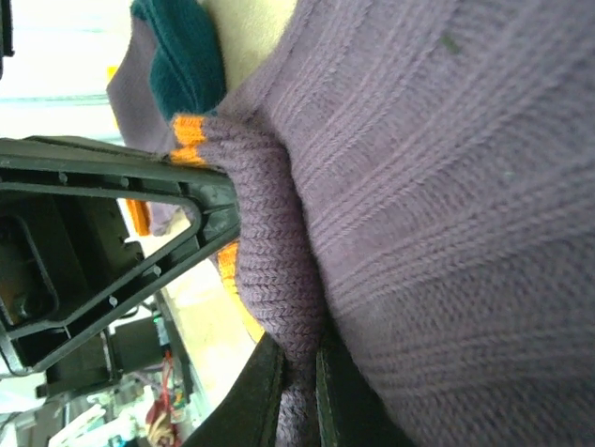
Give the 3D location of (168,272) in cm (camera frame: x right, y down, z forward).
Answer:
(-3.6, 1.4, 10.4)

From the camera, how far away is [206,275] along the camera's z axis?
232mm

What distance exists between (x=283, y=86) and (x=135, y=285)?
69 mm

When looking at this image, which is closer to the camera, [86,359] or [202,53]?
[202,53]

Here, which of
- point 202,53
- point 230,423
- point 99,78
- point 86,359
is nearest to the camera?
point 230,423

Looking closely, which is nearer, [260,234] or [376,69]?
[376,69]

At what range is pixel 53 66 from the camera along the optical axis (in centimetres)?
58.5

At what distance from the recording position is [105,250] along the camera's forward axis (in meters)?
0.122

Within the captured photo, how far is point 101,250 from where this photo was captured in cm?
12.1

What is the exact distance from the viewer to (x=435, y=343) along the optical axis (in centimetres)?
6.3

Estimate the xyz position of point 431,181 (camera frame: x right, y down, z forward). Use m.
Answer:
(0.022, -0.007, 0.061)

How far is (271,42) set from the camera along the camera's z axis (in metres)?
0.098

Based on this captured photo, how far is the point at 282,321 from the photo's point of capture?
0.082m

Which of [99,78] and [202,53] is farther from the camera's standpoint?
[99,78]

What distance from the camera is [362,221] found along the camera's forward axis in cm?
7.5

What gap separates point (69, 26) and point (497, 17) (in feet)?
2.347

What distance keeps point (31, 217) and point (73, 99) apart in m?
0.626

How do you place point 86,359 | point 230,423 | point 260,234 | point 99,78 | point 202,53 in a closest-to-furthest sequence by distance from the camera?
point 230,423 < point 260,234 < point 202,53 < point 86,359 < point 99,78

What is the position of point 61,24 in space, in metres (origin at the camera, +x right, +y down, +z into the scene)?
(-0.371, -0.312, 0.572)

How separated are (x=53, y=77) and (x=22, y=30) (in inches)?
2.78

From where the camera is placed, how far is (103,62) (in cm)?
60.9

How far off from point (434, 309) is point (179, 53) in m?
0.118
